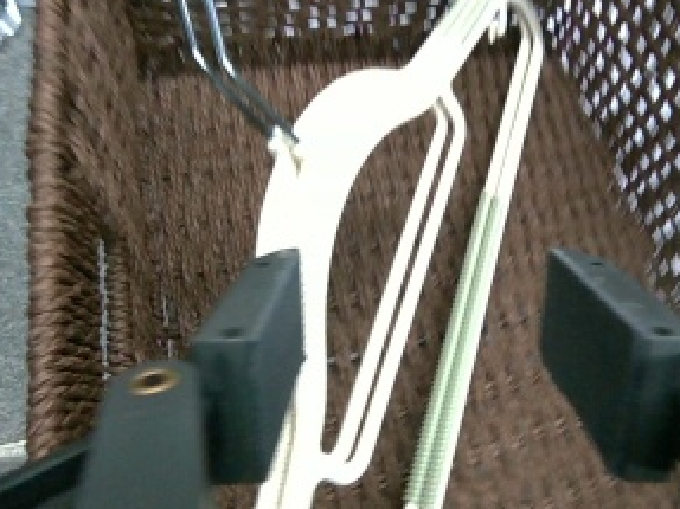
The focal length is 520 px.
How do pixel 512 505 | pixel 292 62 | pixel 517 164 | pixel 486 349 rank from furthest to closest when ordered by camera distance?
pixel 292 62 → pixel 517 164 → pixel 486 349 → pixel 512 505

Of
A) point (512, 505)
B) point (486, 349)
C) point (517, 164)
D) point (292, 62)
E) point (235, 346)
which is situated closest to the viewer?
point (235, 346)

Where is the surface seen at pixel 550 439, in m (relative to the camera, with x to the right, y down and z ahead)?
(0.096, 0.084, 0.227)

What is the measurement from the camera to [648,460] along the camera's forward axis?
0.235 feet

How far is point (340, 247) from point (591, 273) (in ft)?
0.57

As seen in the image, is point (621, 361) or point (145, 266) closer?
point (621, 361)

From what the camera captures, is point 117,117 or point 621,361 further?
point 117,117

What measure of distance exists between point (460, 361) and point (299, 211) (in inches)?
5.10

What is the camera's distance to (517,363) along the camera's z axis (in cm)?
23.9

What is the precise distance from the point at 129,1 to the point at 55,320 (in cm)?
19.4

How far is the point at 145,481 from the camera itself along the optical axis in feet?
0.17

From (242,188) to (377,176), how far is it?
70 millimetres

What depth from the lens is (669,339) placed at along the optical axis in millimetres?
66

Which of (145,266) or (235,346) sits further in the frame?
(145,266)

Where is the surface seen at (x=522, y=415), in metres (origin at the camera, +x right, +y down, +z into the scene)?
(0.084, 0.074, 0.230)

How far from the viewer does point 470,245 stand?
254 millimetres

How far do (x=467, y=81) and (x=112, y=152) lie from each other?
0.20 meters

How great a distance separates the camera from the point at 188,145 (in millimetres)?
272

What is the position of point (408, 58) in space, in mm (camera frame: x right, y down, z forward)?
(42, -119, 307)

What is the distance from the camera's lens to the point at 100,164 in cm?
18.0

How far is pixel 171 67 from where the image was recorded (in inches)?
11.37

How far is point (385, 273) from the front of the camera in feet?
0.82

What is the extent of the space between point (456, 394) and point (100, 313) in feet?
0.48
